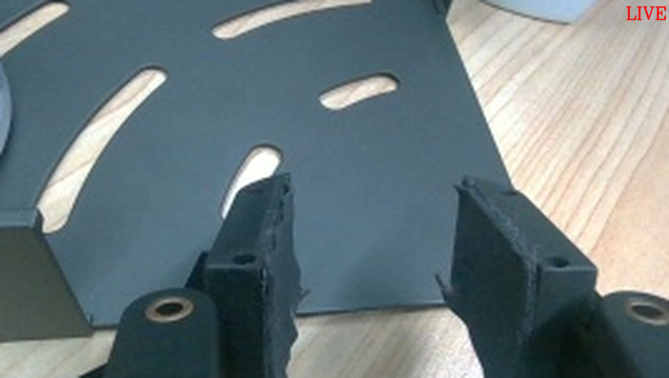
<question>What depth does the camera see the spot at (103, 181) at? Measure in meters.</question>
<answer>0.125 meters</answer>
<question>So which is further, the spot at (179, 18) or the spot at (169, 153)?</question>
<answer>the spot at (179, 18)</answer>
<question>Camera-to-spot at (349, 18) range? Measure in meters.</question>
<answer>0.176 meters</answer>
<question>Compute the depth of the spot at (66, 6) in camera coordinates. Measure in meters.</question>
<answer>0.161 meters</answer>
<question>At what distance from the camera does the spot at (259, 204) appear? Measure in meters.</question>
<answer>0.086 meters</answer>
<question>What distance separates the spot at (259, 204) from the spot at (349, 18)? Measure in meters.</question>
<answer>0.108 meters</answer>
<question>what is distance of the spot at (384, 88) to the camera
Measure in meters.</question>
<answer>0.161 meters</answer>
